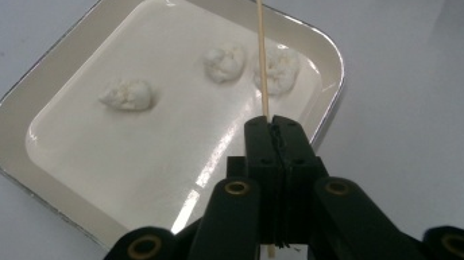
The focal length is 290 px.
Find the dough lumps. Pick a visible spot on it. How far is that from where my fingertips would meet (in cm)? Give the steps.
Where the fingertips would meet: pixel (266, 140), depth: about 11.2 cm
Dough lumps: pixel (224, 63), depth: about 16.3 cm
Forward = object depth - fingertip depth = 16.3 - 11.2 = 5.1 cm
Right of the fingertips: about -1.9 cm
Down from the fingertips: about -4.0 cm
Total distance = sqrt(forward^2 + right^2 + down^2) = sqrt(5.1^2 + (-1.9)^2 + (-4.0)^2) = 6.8 cm
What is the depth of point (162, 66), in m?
0.18
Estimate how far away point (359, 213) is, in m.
0.06
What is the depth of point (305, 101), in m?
0.17
